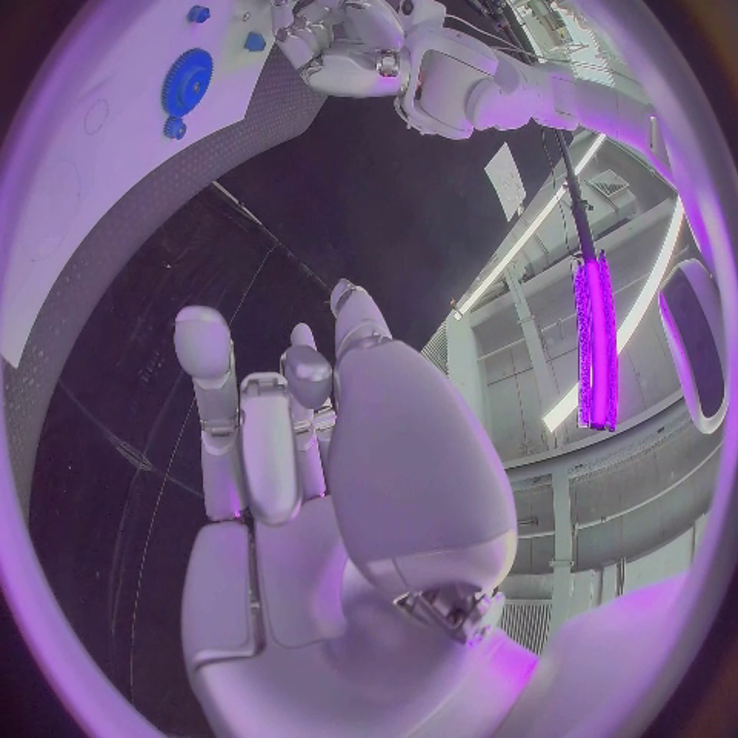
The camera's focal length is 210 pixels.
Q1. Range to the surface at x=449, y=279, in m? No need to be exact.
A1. It's 1.08 m away.

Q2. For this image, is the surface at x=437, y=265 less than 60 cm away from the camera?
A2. No.

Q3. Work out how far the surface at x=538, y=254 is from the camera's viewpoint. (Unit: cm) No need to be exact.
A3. The depth is 239 cm.

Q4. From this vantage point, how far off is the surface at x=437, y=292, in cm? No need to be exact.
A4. 112 cm.

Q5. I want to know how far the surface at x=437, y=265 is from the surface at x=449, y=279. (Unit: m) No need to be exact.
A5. About 0.11 m, straight-line.

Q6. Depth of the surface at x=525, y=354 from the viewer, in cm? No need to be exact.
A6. The depth is 238 cm.

